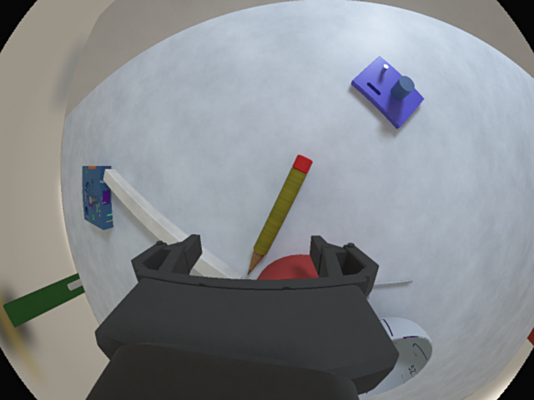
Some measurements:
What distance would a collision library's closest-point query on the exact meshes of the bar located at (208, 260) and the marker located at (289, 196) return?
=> 0.4 inches
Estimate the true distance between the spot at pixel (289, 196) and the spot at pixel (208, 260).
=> 4.5 inches
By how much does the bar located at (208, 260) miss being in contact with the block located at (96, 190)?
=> 0.2 inches
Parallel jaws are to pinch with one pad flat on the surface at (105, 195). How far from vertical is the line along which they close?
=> 90 degrees
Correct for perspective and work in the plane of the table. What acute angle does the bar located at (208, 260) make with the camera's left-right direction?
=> 29 degrees
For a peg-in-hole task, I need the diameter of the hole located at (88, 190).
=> 1.4 inches
